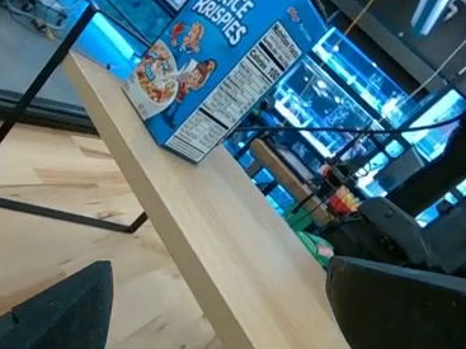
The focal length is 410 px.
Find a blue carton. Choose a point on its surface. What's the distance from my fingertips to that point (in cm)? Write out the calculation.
Where the fingertips would meet: at (219, 279), depth ≈ 11.0 cm
Blue carton: at (216, 56), depth ≈ 24.6 cm
Forward = object depth - fingertip depth = 24.6 - 11.0 = 13.6 cm
Right of the fingertips ≈ 1.1 cm
Down from the fingertips ≈ -11.0 cm
Straight-line distance = √(forward² + right² + down²) = √(13.6² + 1.1² + (-11.0)²) = 17.5 cm
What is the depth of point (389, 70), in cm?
319.8
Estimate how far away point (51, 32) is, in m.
3.36
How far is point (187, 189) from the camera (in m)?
0.24
